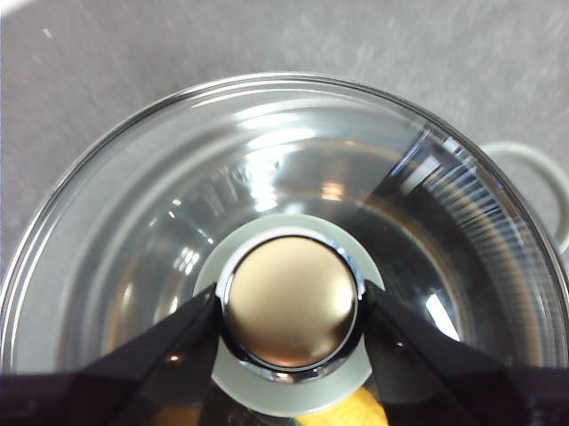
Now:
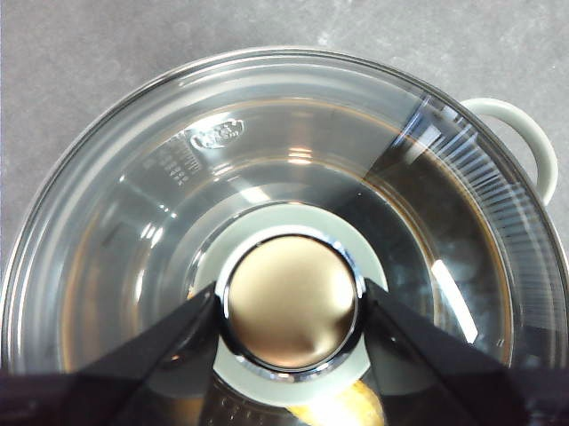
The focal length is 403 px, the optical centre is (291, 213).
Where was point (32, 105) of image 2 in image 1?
[76, 141]
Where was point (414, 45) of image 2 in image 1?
[432, 91]
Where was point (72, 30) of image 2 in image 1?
[116, 74]
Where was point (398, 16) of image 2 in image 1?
[417, 65]
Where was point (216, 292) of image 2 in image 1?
moved
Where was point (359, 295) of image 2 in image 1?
moved
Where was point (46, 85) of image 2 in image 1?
[90, 123]
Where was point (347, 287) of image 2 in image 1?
moved
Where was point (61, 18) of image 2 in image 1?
[106, 63]
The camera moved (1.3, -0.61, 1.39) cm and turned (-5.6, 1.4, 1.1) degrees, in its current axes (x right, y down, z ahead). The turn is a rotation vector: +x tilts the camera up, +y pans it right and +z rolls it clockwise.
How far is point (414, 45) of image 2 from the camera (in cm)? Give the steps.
Same point in image 1: (432, 91)
Lens distortion: small
Without the rotation = (432, 91) rotated by (5.6, -1.4, -1.1) degrees = (423, 45)
Shift in x = 423 - 414 = 9 px, too small to triangulate
Depth ≈ 35.2 cm
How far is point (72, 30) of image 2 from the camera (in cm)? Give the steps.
Same point in image 1: (116, 74)
Lens distortion: small
Without the rotation = (116, 74) rotated by (5.6, -1.4, -1.1) degrees = (94, 30)
Shift in x = 94 - 72 = 22 px
Pixels from centre = 94 - 291 = -197 px
Depth = (focal length · move right - pixels from centre · move ahead) / shift = (403 · 1.3 - (-197) · 1.39) / 22 = (523.9 - (-273.83)) / 22 = 797.73 / 22 = 36.3 cm
